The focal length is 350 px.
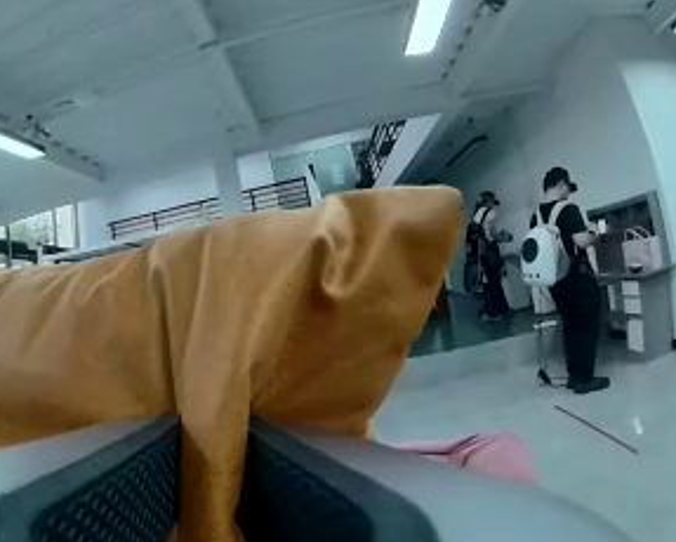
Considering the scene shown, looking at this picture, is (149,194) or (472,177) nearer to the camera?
(149,194)

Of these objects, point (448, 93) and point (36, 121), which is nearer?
point (36, 121)

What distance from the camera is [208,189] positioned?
4536 mm

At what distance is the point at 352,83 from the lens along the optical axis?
3.124 metres

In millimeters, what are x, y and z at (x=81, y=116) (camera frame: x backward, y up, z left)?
(-2246, 1300, 2066)

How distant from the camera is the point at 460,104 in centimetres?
362.1

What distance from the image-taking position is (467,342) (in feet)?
12.307

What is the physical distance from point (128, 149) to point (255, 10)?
7.042ft

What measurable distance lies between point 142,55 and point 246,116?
1.101 meters

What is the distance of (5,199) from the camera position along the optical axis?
306.8cm

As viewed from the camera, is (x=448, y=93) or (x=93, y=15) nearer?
(x=93, y=15)

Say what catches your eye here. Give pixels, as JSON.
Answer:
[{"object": "cloth", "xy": [199, 425]}]

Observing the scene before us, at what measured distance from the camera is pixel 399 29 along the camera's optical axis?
2460 mm

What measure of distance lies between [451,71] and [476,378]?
113.38 inches

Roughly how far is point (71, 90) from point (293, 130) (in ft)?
6.956

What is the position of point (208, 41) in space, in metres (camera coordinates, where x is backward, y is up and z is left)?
(-1.734, 1.357, 0.681)

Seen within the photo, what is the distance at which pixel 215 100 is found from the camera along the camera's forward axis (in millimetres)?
2721

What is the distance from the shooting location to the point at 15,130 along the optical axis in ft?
6.489
